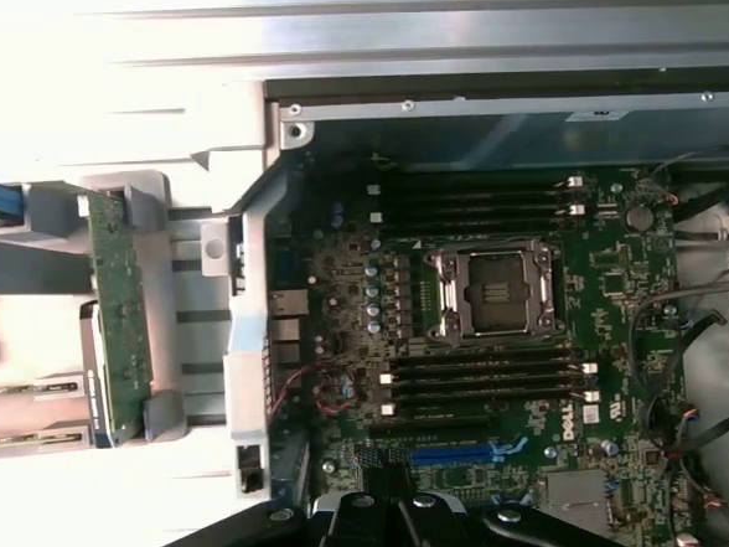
The distance from the camera to the motherboard @ (350, 295) comes out to 36.3 cm.
From the lens, the processor socket @ (496, 293) is about 36.4 cm away.
Pixel (609, 177) has a depth from the camera of 37.5 cm.
The depth of pixel (5, 275) minus the depth of pixel (558, 543) comes out to 18.3 cm.
The distance from the camera to pixel (723, 40) comes out to 39.6 cm.
The scene depth at pixel (294, 438) is 32.0 cm.
Pixel (595, 306) sits 37.0 cm from the camera.
From the lens, pixel (63, 339) is about 36.0 cm away.
